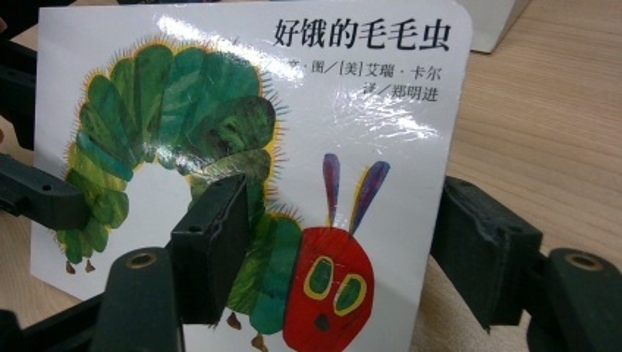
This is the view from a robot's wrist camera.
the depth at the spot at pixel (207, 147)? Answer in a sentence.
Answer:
I'd say 3.9 inches.
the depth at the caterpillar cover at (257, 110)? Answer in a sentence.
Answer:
I'd say 3.6 inches.
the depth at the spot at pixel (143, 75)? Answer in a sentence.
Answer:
I'd say 4.3 inches.
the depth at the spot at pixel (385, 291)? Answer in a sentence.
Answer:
I'd say 3.1 inches.
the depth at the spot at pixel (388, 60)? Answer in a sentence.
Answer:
I'd say 3.1 inches.
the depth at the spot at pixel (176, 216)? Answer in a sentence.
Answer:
I'd say 4.1 inches.
